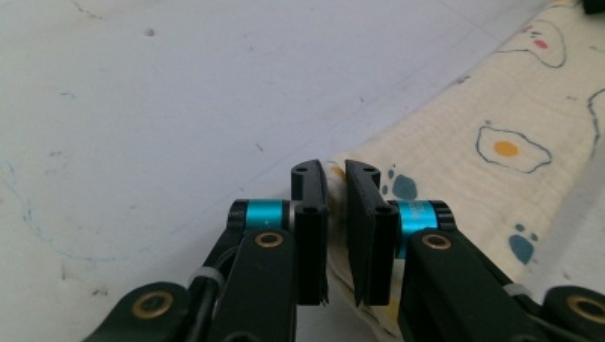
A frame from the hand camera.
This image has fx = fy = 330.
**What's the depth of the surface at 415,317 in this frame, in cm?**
Somewhere near 6.9 cm.

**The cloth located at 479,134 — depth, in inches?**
5.8 in, roughly.

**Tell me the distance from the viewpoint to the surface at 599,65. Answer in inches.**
Close to 7.9 in.

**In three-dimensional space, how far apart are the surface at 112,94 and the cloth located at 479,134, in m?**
I'd say 0.175 m.

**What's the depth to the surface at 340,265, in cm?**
About 10.0 cm from the camera.

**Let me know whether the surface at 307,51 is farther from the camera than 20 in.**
no

